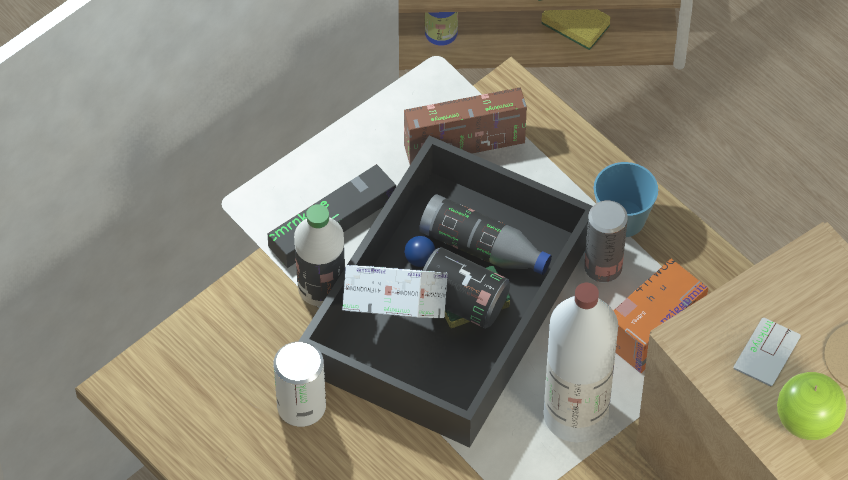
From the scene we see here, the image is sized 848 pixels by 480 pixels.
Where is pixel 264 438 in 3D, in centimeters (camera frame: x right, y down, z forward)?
(-21.4, 26.7, 396.5)

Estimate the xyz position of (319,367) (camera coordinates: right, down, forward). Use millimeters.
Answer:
(-137, 168, 3884)

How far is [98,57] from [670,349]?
0.90 m

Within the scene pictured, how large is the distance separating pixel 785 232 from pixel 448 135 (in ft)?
3.94

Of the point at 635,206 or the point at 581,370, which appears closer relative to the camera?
the point at 581,370

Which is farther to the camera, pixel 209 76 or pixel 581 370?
pixel 209 76

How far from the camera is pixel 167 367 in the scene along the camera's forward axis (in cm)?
402.4

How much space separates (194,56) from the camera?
13.748ft

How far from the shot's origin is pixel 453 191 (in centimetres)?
417.6

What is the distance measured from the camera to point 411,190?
13.551 feet

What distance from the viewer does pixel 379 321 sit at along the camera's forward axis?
4.06 meters

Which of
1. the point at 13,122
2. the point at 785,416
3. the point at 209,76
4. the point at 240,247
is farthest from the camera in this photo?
the point at 240,247

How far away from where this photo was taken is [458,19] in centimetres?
543.0

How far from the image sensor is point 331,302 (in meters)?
3.99

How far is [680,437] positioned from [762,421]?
183mm

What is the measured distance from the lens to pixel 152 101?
418.8 cm

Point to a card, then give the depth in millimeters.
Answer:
[767, 351], 3692 millimeters

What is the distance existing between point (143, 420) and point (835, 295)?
94.7cm
